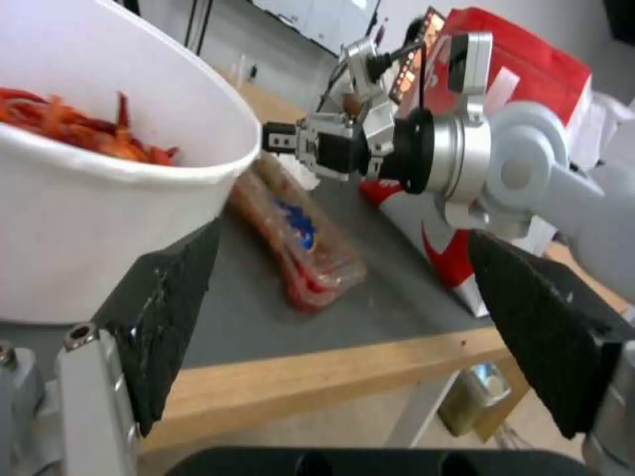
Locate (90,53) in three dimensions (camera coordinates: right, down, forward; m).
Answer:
(-0.191, -0.118, 0.269)

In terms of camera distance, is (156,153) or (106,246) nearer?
(106,246)

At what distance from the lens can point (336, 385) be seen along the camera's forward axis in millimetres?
253

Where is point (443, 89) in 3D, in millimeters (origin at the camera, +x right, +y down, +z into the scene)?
(183, -162, 462)

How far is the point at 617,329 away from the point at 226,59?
3.161 meters

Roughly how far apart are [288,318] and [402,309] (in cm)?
17.5

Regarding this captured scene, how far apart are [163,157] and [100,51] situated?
0.305 ft

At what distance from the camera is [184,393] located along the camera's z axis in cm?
18.9

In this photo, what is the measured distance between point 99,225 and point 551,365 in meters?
0.179

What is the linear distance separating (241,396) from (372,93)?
22.5 cm

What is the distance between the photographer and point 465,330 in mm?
440

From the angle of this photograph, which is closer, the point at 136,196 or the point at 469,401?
the point at 136,196

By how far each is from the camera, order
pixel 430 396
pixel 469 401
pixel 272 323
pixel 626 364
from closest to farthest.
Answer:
pixel 626 364, pixel 272 323, pixel 430 396, pixel 469 401

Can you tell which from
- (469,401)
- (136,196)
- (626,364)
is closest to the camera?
(626,364)

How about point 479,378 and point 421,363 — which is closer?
point 421,363

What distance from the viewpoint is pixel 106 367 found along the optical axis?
2.73 inches

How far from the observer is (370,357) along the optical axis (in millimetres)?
296

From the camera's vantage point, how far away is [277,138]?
1.044 feet

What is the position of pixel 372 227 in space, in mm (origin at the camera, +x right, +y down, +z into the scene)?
(91, -15, 530)

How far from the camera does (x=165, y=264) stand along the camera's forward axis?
9.3cm

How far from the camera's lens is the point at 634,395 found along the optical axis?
0.067m

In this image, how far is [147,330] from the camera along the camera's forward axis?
0.260 ft

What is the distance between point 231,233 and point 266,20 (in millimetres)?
2956
